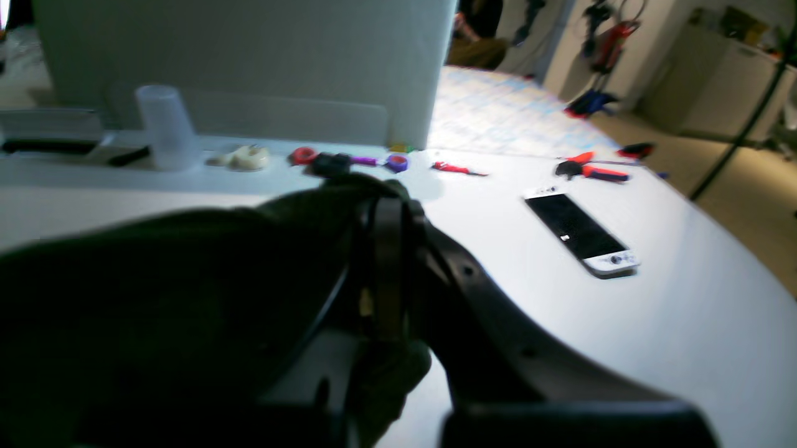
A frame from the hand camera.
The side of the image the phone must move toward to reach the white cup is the left.
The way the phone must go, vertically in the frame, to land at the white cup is up.
